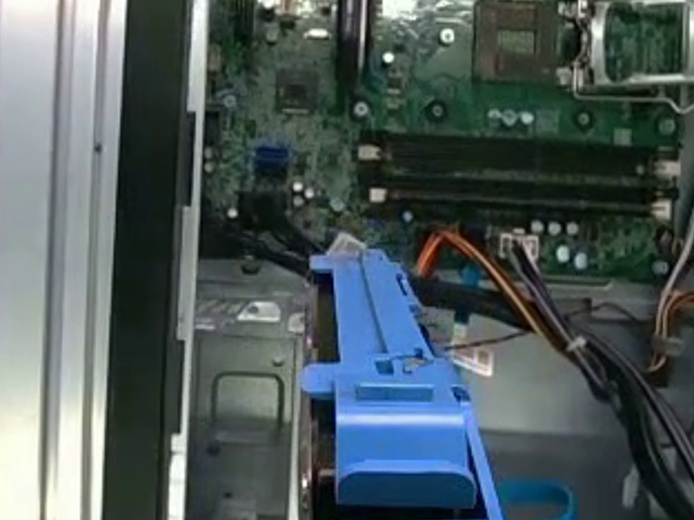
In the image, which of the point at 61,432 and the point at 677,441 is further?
the point at 61,432

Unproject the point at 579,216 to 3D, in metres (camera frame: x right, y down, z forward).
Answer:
(0.116, -0.022, 0.446)

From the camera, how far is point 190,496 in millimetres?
459

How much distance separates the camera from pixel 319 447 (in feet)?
0.412

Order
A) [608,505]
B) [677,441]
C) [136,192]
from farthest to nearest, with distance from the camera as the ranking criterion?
[608,505] → [677,441] → [136,192]

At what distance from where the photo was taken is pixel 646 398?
1.255ft

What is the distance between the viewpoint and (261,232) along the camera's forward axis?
429 millimetres

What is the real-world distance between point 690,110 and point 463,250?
154 mm

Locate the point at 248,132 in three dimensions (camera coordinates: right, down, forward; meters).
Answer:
(-0.050, -0.064, 0.442)

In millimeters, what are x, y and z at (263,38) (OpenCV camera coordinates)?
(-42, -112, 442)

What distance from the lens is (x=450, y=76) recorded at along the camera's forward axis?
447mm

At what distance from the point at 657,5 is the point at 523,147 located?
10.0 centimetres

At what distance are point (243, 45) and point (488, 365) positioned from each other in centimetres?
19.8

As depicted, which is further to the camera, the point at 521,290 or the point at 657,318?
the point at 657,318

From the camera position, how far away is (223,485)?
0.460m

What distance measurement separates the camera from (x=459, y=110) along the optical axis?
1.470 ft

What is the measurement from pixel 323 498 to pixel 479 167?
336 mm

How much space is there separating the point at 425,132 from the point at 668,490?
0.663 feet

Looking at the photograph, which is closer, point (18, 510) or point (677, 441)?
point (677, 441)

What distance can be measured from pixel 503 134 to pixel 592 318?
0.347 ft

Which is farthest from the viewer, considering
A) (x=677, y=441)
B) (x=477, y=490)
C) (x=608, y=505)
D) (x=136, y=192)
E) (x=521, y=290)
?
(x=608, y=505)

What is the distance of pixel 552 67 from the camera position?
44.6 cm

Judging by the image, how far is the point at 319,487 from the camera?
0.398 feet
